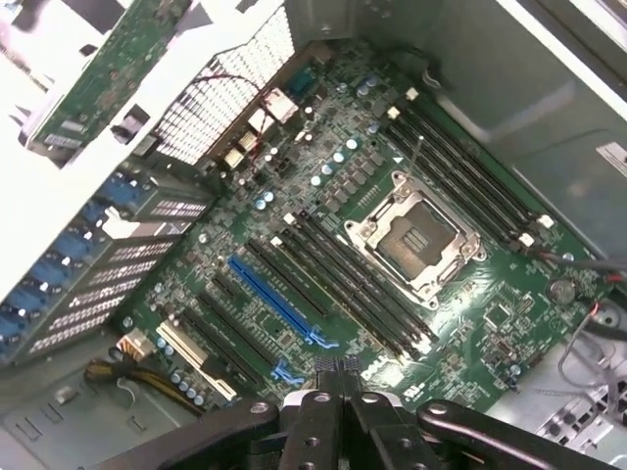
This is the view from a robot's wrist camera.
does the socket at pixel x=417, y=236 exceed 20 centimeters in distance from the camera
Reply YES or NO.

YES

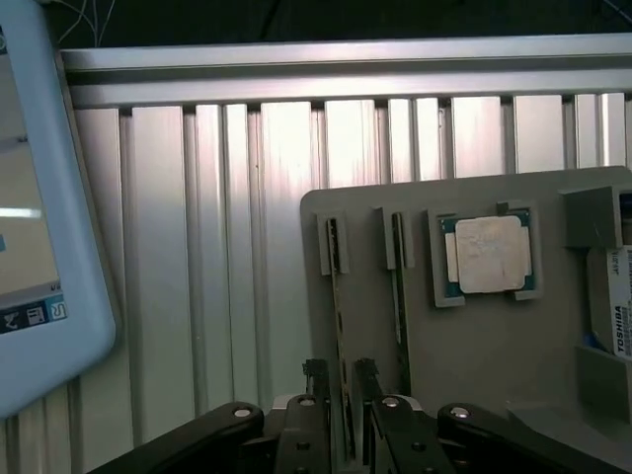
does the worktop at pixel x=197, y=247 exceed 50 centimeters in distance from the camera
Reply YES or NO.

NO

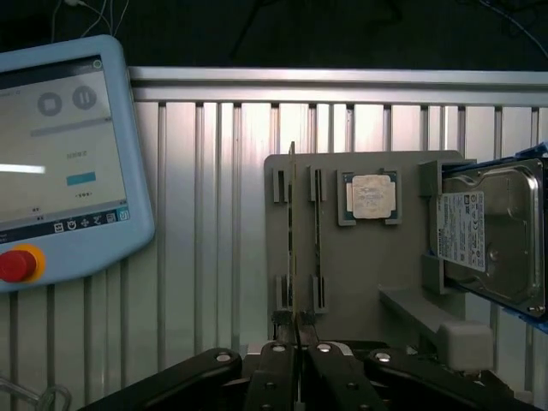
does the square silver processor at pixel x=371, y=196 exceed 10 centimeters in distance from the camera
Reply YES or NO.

YES

